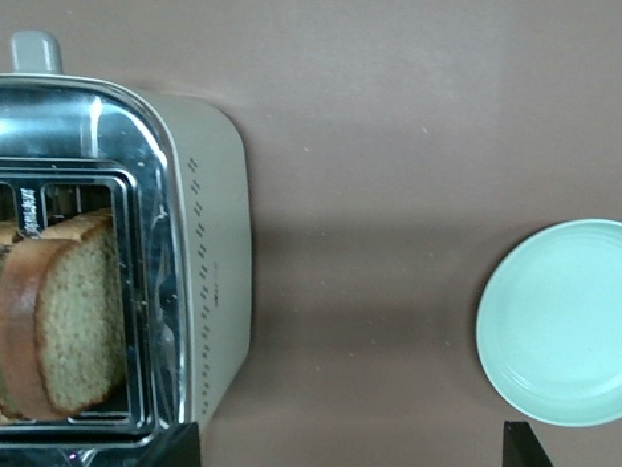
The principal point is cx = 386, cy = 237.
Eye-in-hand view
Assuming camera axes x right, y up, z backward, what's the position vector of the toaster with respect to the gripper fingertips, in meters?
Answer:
(-0.162, 0.110, -0.102)
